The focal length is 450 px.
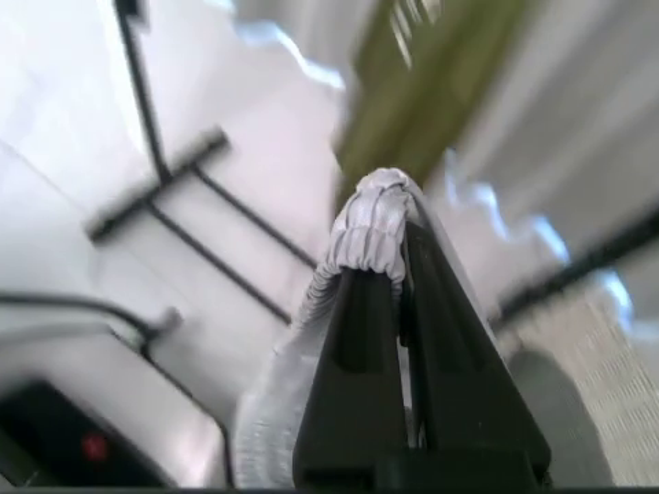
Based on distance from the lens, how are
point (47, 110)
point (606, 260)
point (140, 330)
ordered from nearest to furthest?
point (606, 260) → point (140, 330) → point (47, 110)

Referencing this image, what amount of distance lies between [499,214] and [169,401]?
96.2 cm

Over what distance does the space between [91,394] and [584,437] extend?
0.78 m

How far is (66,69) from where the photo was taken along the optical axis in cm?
117.7

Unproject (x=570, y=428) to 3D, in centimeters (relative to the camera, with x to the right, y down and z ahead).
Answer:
(42.2, 31.9, 74.9)

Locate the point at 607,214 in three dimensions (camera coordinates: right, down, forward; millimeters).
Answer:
(690, -80, 1058)

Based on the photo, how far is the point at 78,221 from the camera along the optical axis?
1012 mm

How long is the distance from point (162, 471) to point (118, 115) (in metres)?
0.88

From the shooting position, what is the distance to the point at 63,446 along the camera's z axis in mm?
598

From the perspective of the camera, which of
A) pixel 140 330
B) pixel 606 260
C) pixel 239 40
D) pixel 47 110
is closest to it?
pixel 606 260

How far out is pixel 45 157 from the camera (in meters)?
1.06

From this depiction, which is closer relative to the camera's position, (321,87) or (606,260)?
(606,260)

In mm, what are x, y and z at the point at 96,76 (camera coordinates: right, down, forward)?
(-605, -447, 1186)

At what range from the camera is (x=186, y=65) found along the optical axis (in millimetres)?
1262

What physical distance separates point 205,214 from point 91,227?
24.1cm

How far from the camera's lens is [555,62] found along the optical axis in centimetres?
88.5

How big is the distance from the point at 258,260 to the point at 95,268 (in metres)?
0.34

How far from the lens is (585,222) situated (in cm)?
111.9

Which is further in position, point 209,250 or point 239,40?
point 239,40

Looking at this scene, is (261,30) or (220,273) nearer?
(220,273)

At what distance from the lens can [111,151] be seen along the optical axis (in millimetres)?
1103

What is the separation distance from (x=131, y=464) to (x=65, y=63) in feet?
3.42

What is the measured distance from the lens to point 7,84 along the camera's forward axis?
1122mm
